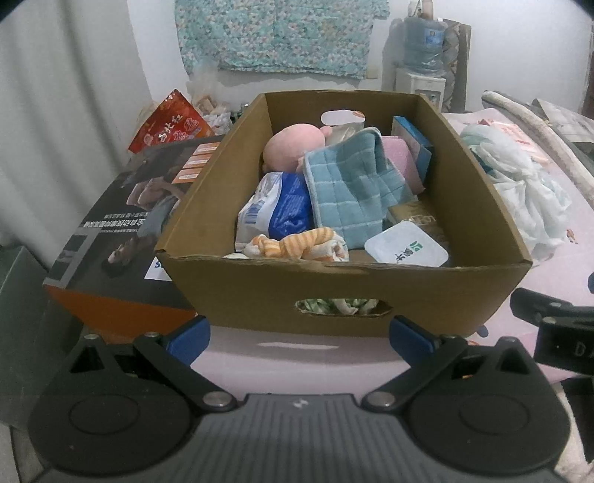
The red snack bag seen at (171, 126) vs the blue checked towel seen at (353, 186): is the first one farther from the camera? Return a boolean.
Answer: true
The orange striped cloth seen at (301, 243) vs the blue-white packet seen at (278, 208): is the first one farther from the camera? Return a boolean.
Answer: false
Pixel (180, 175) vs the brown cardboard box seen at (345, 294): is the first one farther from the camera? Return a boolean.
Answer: true
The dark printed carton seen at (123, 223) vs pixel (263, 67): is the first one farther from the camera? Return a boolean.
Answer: false
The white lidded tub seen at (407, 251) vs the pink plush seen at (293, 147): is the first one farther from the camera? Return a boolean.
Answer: false
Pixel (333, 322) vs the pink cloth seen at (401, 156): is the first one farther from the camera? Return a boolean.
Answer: false
